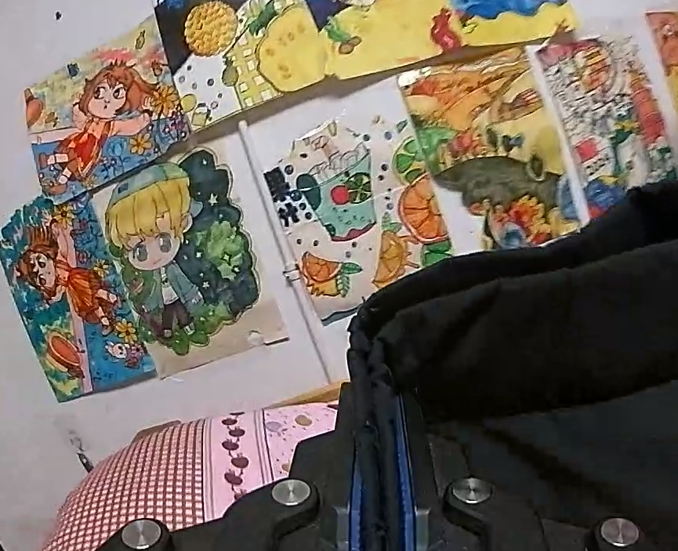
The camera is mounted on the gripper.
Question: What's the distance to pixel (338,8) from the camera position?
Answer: Pixel (338,8) sits about 738 millimeters away.

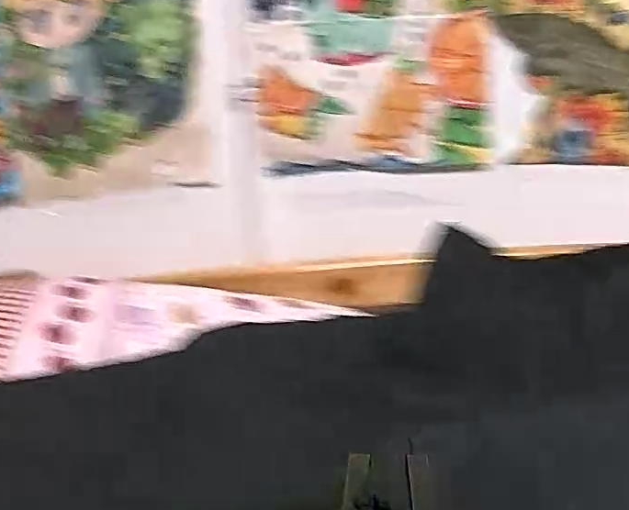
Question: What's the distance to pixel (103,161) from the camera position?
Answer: Pixel (103,161) sits about 627 millimeters away.

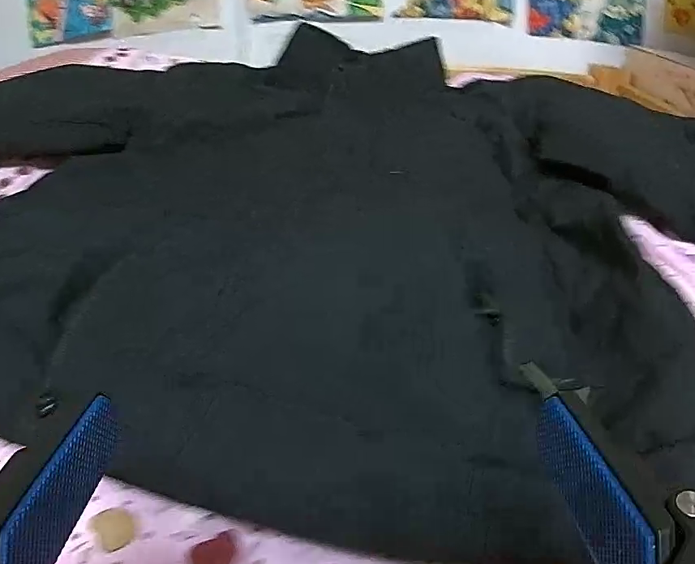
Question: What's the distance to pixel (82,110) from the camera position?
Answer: Pixel (82,110) sits about 485 millimeters away.

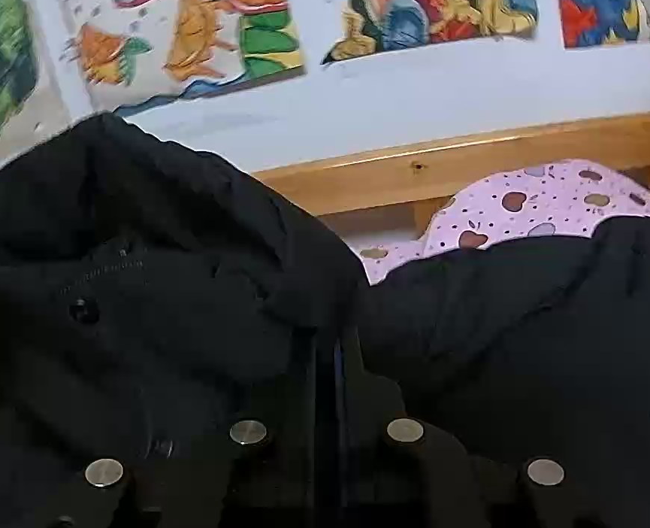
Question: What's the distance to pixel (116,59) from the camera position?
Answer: Pixel (116,59) sits about 462 millimeters away.

